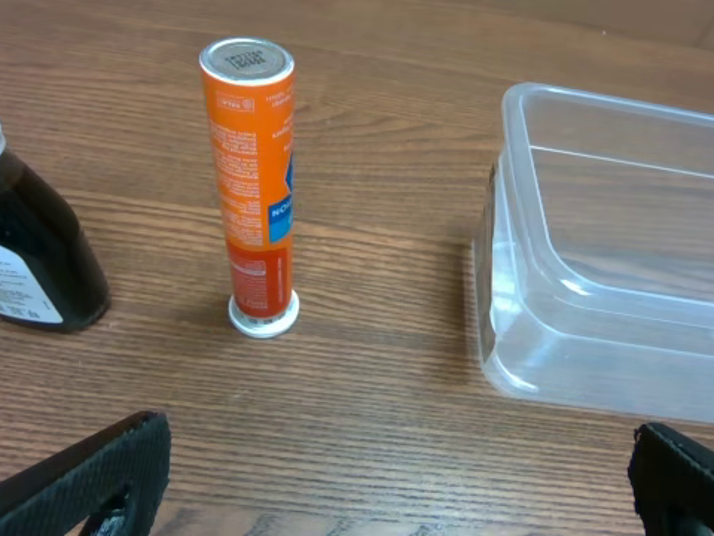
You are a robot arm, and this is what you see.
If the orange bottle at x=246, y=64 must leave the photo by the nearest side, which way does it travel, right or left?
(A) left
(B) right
A
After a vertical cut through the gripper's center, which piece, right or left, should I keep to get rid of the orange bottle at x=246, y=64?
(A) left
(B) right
B
